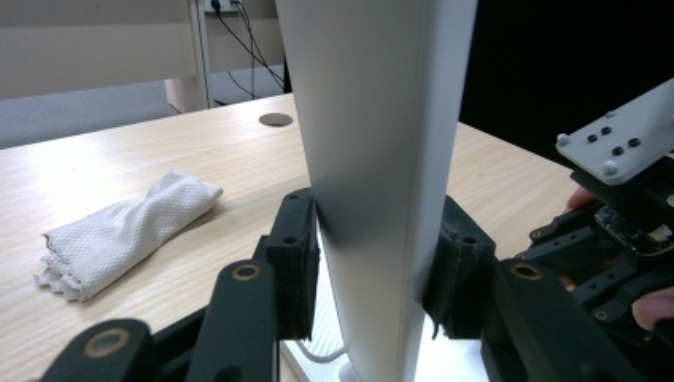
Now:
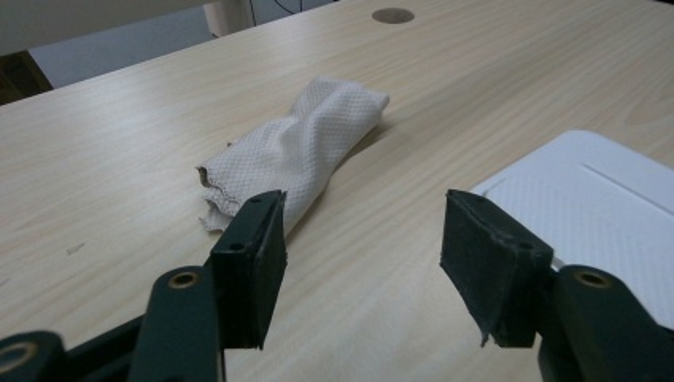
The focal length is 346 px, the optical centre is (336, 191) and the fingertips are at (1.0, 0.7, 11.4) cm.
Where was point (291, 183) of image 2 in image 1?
[116, 251]
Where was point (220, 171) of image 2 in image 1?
[61, 238]
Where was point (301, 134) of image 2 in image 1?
[135, 214]
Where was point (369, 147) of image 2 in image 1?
[201, 226]
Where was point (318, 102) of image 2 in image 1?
[166, 189]
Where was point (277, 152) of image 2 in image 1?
[119, 226]
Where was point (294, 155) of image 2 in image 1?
[126, 229]
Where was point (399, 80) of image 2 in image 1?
[253, 174]
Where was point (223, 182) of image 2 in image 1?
[61, 247]
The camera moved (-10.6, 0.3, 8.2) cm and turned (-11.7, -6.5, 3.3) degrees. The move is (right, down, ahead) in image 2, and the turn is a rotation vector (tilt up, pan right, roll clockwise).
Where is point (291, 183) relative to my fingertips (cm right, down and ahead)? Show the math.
Match in image 1: (116, 251)
Lens distortion: small
Without the rotation = (116, 251) rotated by (11.7, 6.5, -3.3) degrees = (172, 189)
Disparity in x = 172 − 291 = -119 px
Pixels from centre = 172 − 336 = -164 px
Depth = (focal length × move right − pixels from centre × move ahead) / disparity = (346 × (-10.6) − (-164) × 8.2) / (-119) = (-3667.6 − (-1344.8)) / (-119) = -2322.8 / (-119) = 19.5 cm
Right of the camera = (x − centre x) × depth / focal length = (291 − 336) × 19.5 / 346 = -2.5 cm
Down from the camera = (y − centre y) × depth / focal length = (183 − 191) × 19.5 / 346 = -0.5 cm
Offset = (right, down, depth) − fingertips = (-2.5, -0.5, 19.5) − (1.0, 0.7, 11.4) = (-3.5, -1.2, 8.1) cm
Between the fingers? no
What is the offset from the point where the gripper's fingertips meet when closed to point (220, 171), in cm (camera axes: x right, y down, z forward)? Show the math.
Match in image 1: (61, 238)
Lens distortion: small
Without the rotation = (61, 238) rotated by (11.7, 6.5, -3.3) degrees = (123, 179)
Disparity in x = 123 − 220 = -97 px
Pixels from centre = 123 − 336 = -213 px
Depth = (focal length × move right − pixels from centre × move ahead) / disparity = (346 × (-10.6) − (-213) × 8.2) / (-97) = (-3667.6 − (-1746.6)) / (-97) = -1921 / (-97) = 19.8 cm
Right of the camera = (x − centre x) × depth / focal length = (220 − 336) × 19.8 / 346 = -6.6 cm
Down from the camera = (y − centre y) × depth / focal length = (171 − 191) × 19.8 / 346 = -1.1 cm
Offset = (right, down, depth) − fingertips = (-6.6, -1.1, 19.8) − (1.0, 0.7, 11.4) = (-7.6, -1.8, 8.4) cm
Between the fingers? no
